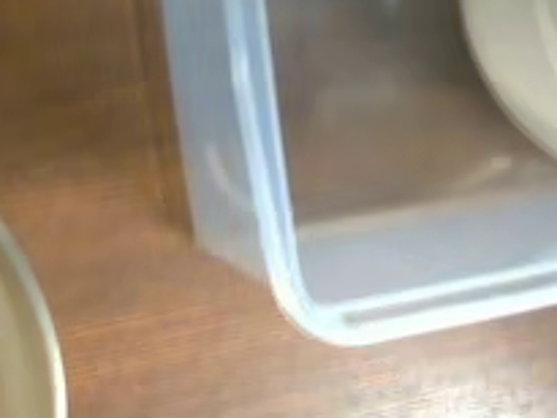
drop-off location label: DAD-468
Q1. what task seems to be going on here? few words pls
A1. Possibly putting dishes in a bin

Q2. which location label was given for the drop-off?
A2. The drop-off label is DAD-468.

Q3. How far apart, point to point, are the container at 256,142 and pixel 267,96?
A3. 1.1 cm

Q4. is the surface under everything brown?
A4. Yes, it's a brown wood-look surface.

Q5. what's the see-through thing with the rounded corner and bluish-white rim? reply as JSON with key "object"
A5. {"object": "clear plastic container"}

